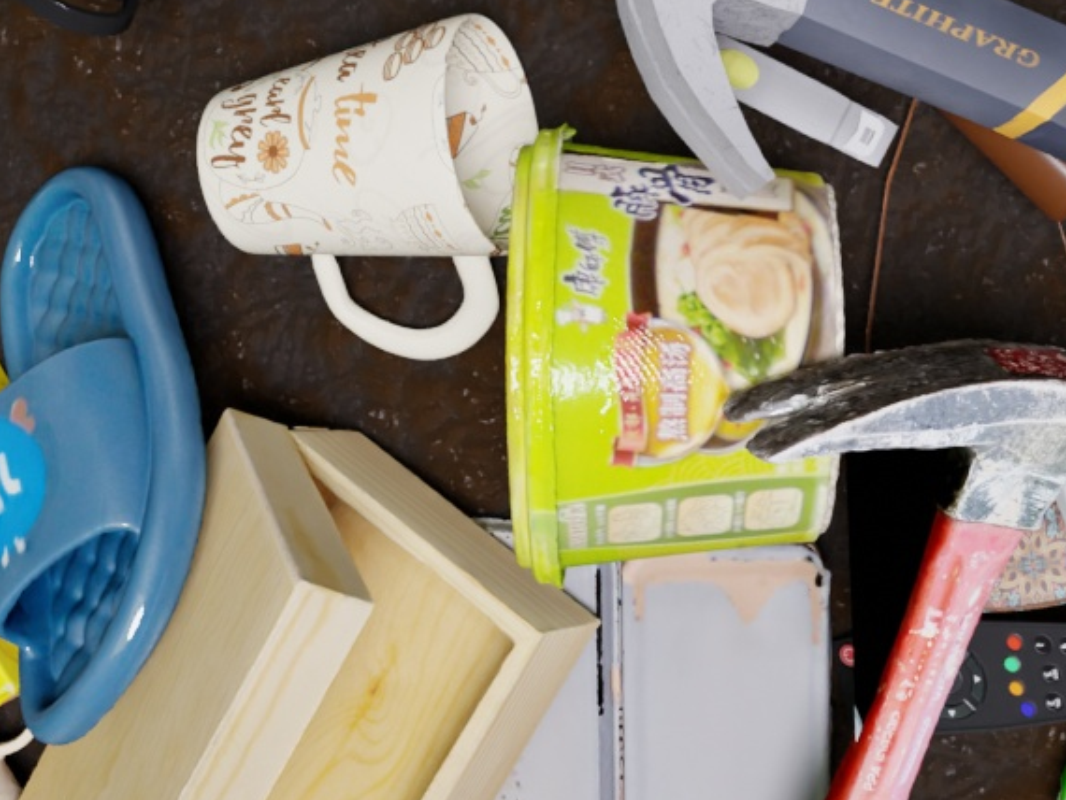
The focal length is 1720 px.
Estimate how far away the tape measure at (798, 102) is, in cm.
56.6
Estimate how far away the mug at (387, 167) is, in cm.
59.9
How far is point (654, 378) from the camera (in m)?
0.50
